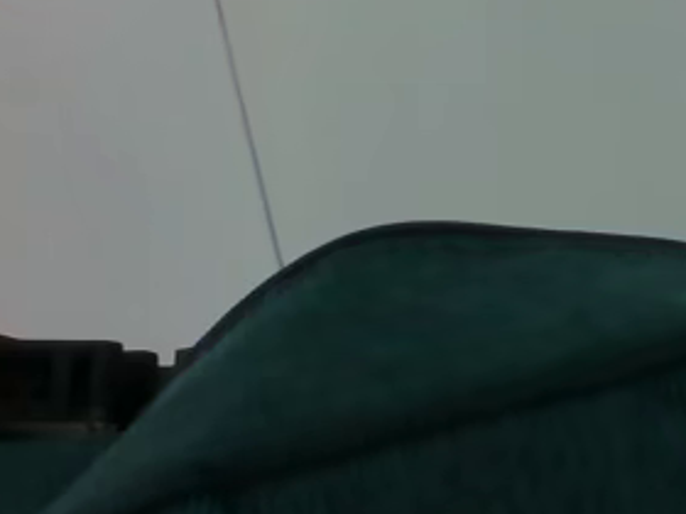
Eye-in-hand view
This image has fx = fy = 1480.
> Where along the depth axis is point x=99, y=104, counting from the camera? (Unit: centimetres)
86.3
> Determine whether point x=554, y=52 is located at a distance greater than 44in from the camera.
nope
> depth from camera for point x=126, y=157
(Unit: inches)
33.6
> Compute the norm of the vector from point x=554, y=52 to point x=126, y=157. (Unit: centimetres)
32.0
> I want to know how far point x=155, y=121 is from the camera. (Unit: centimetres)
82.6
